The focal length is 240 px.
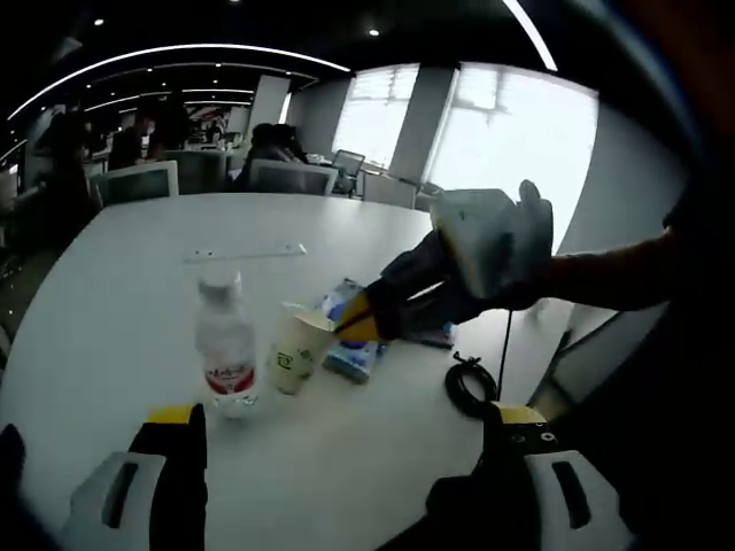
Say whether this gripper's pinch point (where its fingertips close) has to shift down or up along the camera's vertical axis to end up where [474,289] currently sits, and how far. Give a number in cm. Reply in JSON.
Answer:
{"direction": "up", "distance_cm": 5.2}

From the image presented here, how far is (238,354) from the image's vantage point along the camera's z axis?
0.593 feet

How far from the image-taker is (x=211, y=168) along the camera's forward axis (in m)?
1.18

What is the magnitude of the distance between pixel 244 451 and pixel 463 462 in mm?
273

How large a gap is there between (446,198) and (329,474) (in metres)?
0.28

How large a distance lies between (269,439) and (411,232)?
0.84 meters

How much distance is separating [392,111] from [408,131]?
0.62 m

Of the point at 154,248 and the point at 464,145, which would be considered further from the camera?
the point at 464,145

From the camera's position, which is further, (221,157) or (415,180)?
(415,180)

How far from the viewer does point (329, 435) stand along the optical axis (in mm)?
254

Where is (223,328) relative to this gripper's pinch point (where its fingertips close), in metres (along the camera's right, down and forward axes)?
(-0.098, -0.024, 0.038)

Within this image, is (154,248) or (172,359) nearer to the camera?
(172,359)

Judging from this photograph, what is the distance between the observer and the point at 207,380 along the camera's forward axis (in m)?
0.19

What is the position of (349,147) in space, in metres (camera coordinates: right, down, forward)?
(-0.151, -2.738, 4.016)

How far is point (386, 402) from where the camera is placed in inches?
12.12

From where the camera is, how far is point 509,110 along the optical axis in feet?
5.41

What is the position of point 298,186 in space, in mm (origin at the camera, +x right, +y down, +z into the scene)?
(-318, -567, 1188)

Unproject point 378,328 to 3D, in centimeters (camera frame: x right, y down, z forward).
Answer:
(1.7, 3.0, 20.3)

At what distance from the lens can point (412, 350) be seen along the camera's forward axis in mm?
397

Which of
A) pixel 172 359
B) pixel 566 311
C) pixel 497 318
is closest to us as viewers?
pixel 172 359

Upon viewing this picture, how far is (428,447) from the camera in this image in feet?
0.85

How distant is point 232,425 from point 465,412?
1.055 feet

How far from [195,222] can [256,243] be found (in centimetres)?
27.5

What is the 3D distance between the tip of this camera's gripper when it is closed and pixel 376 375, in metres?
0.23

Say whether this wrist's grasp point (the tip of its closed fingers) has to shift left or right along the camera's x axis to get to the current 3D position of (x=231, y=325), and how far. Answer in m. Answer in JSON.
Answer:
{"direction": "left", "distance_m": 0.093}

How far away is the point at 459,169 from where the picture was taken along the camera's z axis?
7.996 feet

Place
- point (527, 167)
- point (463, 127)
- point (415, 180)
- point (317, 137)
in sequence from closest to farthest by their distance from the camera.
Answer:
1. point (527, 167)
2. point (463, 127)
3. point (415, 180)
4. point (317, 137)
